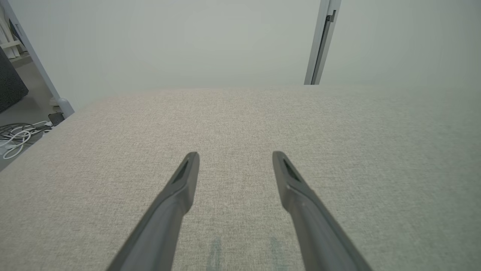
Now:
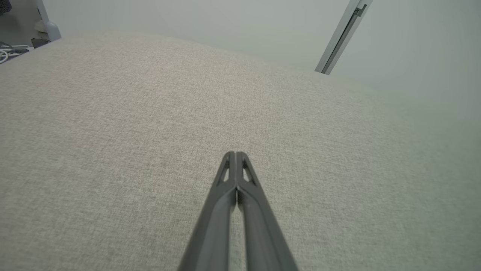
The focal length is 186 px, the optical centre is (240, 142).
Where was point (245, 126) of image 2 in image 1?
[237, 160]
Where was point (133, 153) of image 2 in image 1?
[141, 210]
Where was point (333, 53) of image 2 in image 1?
[317, 60]
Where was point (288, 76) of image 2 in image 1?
[274, 99]
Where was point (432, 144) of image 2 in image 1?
[431, 129]
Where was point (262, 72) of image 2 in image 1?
[248, 102]
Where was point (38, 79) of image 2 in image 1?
[56, 160]
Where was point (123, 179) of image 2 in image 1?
hidden
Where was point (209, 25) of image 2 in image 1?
[197, 68]
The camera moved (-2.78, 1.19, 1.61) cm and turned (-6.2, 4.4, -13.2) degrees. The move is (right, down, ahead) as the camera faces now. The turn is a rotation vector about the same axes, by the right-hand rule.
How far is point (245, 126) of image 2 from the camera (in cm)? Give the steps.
Match in image 1: (237, 160)
Lens distortion: small
With the camera's turn undone = (237, 160) rotated by (6.2, -4.4, 13.2) degrees = (221, 137)
Disparity in x = 221 - 245 = -24 px
Pixels from centre = 221 - 240 = -19 px
Depth = (focal length · move right - pixels from centre · move ahead) / disparity = (186 · (-2.78) - (-19) · 1.61) / (-24) = (-517.08 - (-30.59)) / (-24) = -486.49 / (-24) = 20.3 cm
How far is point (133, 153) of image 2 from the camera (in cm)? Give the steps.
Match in image 1: (141, 210)
Lens distortion: small
With the camera's turn undone = (141, 210) rotated by (6.2, -4.4, 13.2) degrees = (114, 165)
Disparity in x = 114 - 133 = -19 px
Pixels from centre = 114 - 240 = -126 px
Depth = (focal length · move right - pixels from centre · move ahead) / disparity = (186 · (-2.78) - (-126) · 1.61) / (-19) = (-517.08 - (-202.86)) / (-19) = -314.22 / (-19) = 16.5 cm
